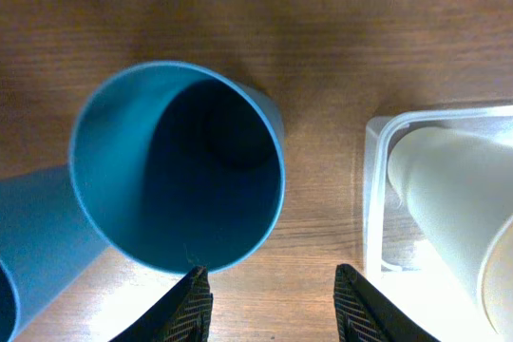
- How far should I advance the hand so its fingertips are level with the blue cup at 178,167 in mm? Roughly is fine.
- 128 millimetres.
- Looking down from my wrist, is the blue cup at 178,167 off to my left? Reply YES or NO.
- YES.
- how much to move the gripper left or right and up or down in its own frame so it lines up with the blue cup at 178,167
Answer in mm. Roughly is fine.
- Left: 69 millimetres, down: 22 millimetres.
